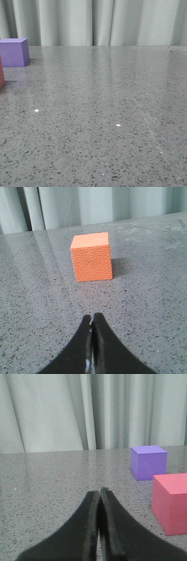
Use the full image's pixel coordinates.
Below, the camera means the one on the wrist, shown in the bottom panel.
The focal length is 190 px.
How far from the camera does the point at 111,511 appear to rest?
90 millimetres

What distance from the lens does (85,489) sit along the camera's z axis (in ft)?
1.235

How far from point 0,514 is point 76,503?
4.73 inches

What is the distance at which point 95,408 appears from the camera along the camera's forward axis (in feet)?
2.078

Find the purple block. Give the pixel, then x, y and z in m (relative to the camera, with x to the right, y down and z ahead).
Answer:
(149,462), at (0.114, -0.011, 0.388)

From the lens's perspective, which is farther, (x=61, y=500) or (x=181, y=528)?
(x=61, y=500)

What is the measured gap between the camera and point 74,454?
0.613 meters

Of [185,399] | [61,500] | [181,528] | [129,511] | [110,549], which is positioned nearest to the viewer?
[110,549]

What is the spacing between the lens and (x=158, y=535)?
245 millimetres

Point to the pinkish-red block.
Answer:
[184, 502]

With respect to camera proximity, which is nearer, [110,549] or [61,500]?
[110,549]

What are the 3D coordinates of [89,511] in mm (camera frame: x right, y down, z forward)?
(-2, 20, 90)

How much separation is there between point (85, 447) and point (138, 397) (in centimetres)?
24.3

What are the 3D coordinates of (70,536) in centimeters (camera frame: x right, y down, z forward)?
(-0.8, 2.4, 7.0)

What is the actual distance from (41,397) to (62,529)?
23.64 inches

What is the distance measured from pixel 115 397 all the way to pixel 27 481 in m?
0.380

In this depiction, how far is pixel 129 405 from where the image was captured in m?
0.626

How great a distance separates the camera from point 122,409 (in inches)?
25.05

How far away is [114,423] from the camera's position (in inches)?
25.23
